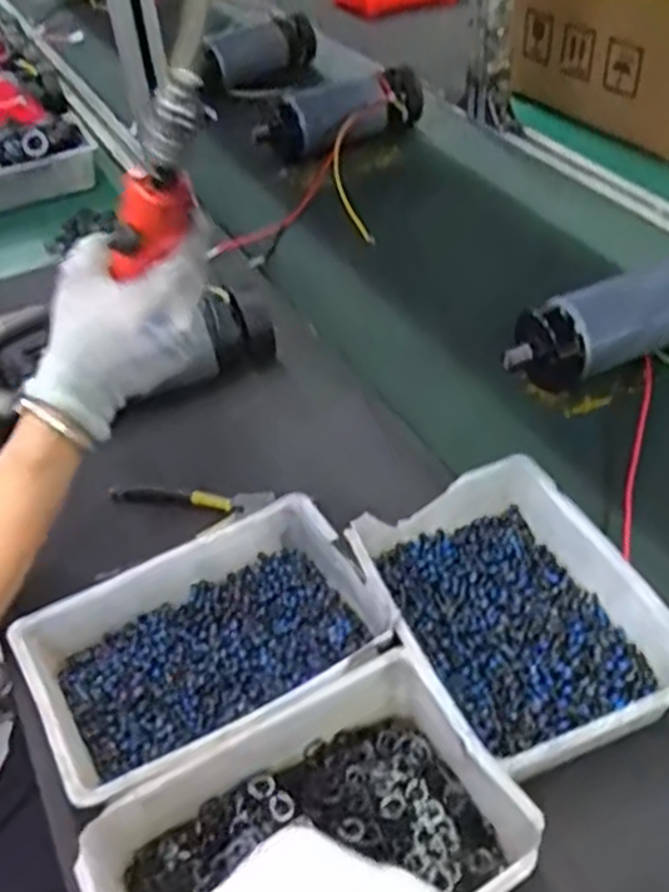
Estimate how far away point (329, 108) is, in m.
1.032
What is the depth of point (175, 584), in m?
0.485
